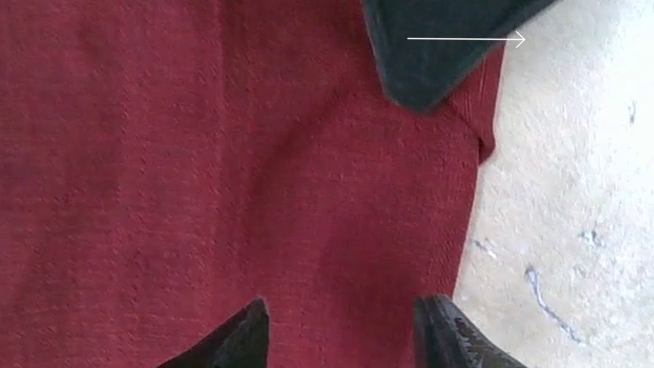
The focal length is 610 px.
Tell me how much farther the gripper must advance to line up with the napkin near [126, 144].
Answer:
48 mm
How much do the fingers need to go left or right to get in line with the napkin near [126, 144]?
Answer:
65 mm left
